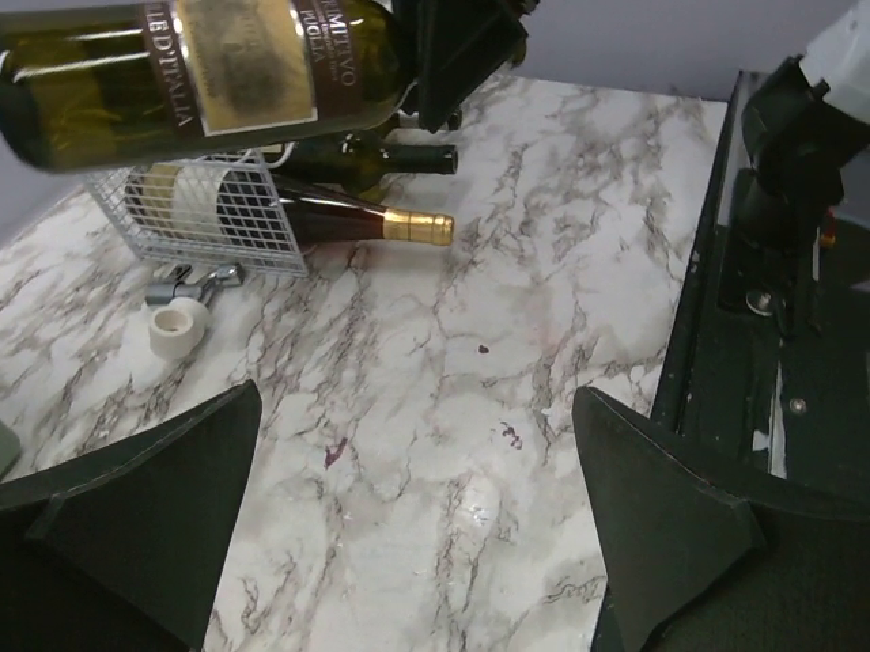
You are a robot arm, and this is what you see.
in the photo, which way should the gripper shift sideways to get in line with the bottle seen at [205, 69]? left
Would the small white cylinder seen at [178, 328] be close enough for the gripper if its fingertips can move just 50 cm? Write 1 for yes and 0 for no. 1
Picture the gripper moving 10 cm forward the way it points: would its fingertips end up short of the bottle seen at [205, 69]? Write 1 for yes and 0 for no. 1
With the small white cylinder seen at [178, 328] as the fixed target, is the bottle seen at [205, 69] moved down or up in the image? down
